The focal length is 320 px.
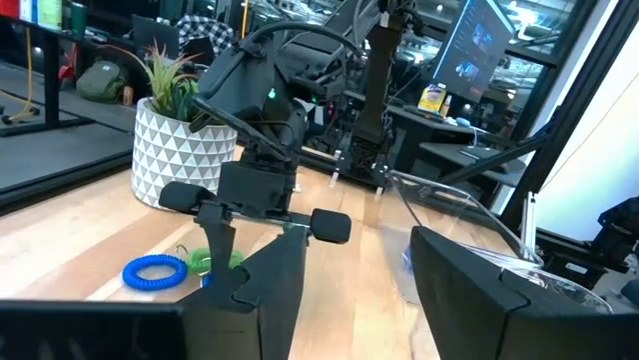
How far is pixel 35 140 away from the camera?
204.8 centimetres

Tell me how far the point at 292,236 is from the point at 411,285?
37.3 centimetres

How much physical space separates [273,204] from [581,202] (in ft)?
2.682

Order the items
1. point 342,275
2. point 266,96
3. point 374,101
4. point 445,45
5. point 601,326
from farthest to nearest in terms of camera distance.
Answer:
point 445,45
point 374,101
point 342,275
point 266,96
point 601,326

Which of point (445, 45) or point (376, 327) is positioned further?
point (445, 45)

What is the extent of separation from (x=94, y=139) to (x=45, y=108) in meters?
0.359

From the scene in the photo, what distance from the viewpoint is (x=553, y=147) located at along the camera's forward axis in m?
0.672

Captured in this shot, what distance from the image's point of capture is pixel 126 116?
288.9 centimetres

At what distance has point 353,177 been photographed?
29.40 inches

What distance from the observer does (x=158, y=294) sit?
29.6 centimetres

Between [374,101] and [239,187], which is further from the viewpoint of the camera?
[374,101]

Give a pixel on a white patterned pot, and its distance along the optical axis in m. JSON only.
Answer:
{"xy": [184, 150], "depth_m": 0.400}

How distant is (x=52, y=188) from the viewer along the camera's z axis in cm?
38.5

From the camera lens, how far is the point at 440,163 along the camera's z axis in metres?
1.173

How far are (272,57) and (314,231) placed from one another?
0.516 feet

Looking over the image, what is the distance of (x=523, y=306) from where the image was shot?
56 mm

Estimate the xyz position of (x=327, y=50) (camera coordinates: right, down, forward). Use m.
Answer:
(0.006, -0.144, 0.351)

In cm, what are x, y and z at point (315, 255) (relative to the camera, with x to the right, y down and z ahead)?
(-1.0, 9.6, 43.0)
